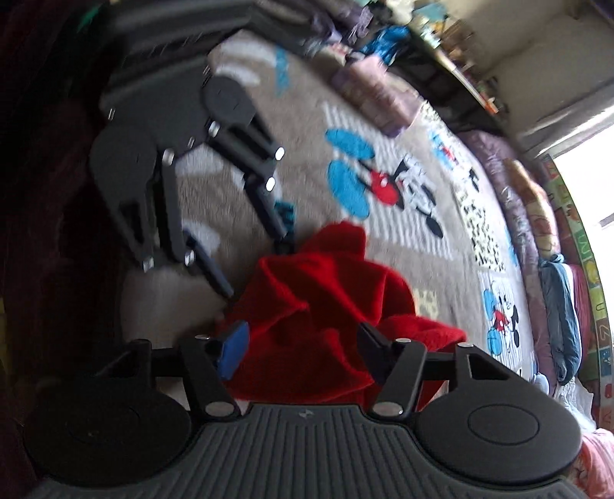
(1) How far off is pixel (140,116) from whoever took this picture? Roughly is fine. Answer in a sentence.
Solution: The distance between the lens and pixel (140,116) is 13 centimeters.
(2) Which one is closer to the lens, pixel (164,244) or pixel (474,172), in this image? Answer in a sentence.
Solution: In the comparison between pixel (164,244) and pixel (474,172), the closer to the camera is pixel (164,244).
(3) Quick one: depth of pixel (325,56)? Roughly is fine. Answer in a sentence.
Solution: The distance between the lens and pixel (325,56) is 65 centimeters.
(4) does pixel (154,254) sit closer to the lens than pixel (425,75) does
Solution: yes
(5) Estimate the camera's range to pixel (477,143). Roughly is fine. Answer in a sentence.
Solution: Pixel (477,143) is at a depth of 129 centimeters.
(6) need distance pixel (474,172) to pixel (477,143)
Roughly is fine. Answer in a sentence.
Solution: A string stretched from pixel (474,172) to pixel (477,143) would measure 46 centimeters.
